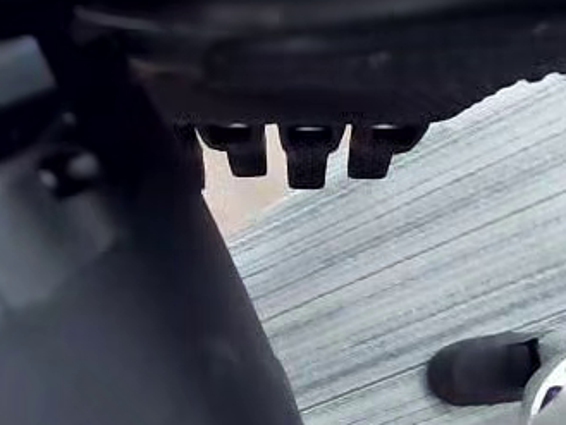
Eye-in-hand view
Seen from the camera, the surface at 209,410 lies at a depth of 2.6 inches.
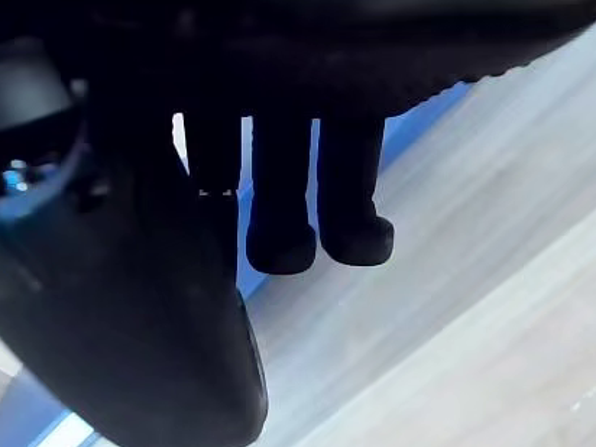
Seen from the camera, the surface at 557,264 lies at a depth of 5.8 inches.
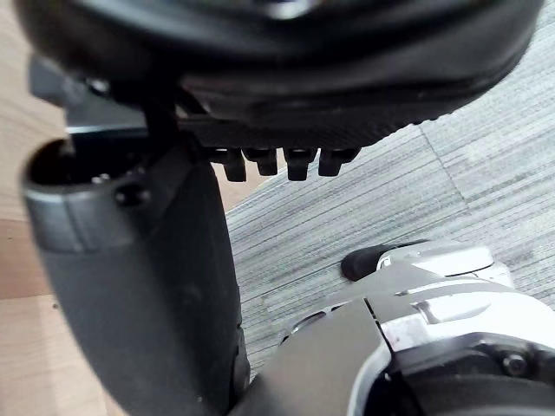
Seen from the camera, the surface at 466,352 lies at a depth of 2.5 inches.
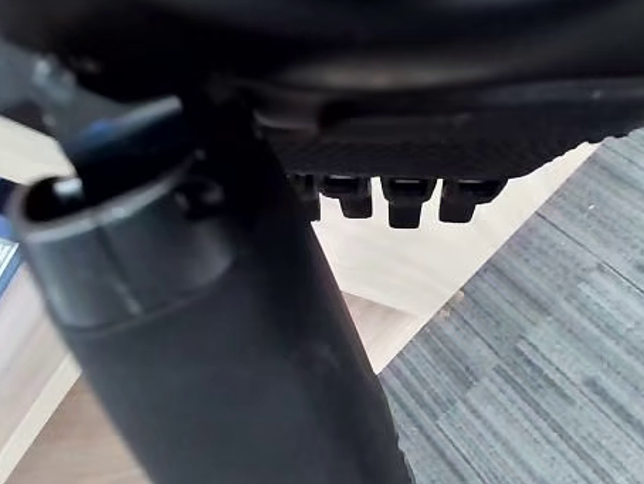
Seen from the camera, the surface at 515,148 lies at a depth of 2.5 inches.
